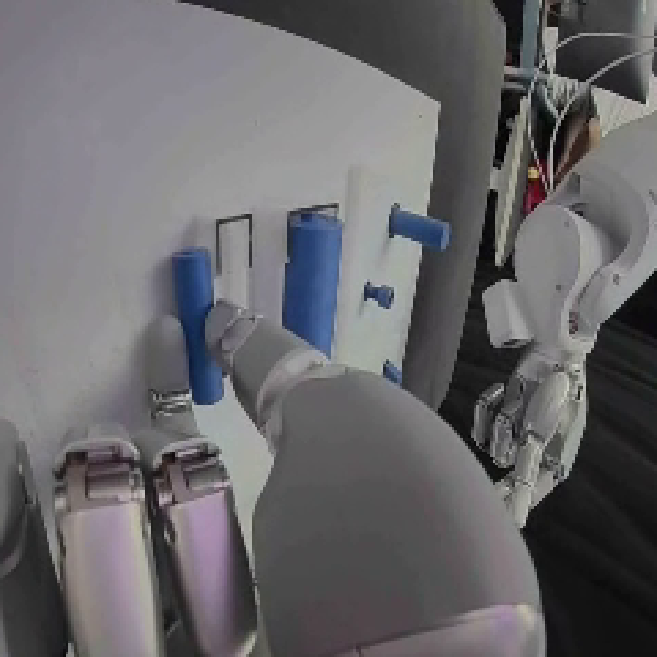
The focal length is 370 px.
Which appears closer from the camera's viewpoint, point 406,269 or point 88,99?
point 88,99

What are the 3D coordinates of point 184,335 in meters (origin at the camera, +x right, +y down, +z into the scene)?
(-0.061, 0.002, 0.149)

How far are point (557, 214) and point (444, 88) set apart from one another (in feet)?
0.51

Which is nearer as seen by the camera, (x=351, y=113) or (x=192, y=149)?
(x=192, y=149)

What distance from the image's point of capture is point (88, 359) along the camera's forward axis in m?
0.12

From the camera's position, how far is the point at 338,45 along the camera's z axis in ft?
0.67

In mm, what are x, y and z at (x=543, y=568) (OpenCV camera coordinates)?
(561, 458, 773)

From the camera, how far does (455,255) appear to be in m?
0.54

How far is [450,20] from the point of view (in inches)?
13.45

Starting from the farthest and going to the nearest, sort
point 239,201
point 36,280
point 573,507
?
point 573,507
point 239,201
point 36,280

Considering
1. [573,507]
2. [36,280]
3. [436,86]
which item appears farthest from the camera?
[573,507]

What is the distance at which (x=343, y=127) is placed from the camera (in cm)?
22.0

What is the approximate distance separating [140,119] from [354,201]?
15.7 centimetres

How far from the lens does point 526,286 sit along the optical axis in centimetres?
33.0

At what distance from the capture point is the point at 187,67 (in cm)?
12.7

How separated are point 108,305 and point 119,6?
8.8 cm

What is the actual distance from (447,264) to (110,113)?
18.59 inches

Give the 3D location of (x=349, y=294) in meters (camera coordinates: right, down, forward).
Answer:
(0.015, -0.020, 0.270)

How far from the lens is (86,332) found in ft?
0.38

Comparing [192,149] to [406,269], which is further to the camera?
[406,269]

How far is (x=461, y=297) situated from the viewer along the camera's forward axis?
2.138 ft

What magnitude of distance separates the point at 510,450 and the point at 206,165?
1.112 feet

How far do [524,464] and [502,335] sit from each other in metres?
0.10
